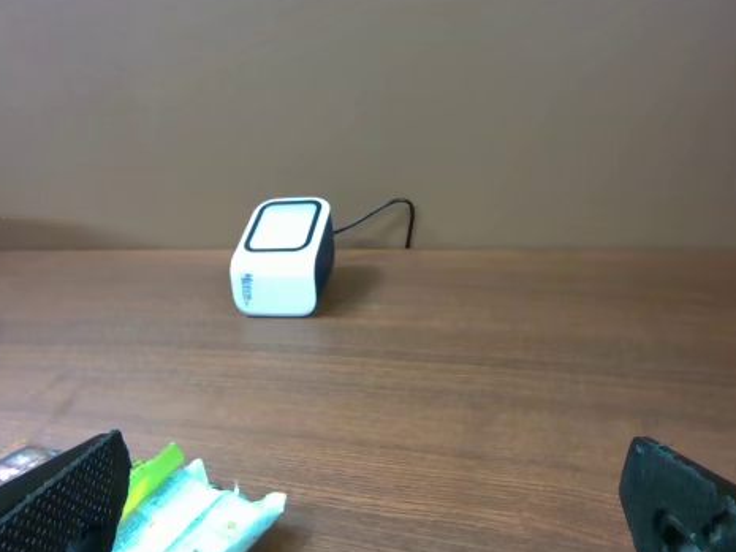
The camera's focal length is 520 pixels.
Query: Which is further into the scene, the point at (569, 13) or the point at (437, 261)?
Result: The farther one is the point at (437, 261).
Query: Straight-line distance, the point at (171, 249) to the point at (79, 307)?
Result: They're about 6.7 in apart.
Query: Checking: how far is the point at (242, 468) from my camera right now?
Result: I'd say 13.6 in.
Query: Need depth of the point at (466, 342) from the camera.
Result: That's 17.7 in.
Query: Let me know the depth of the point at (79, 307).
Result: 23.3 in from the camera.
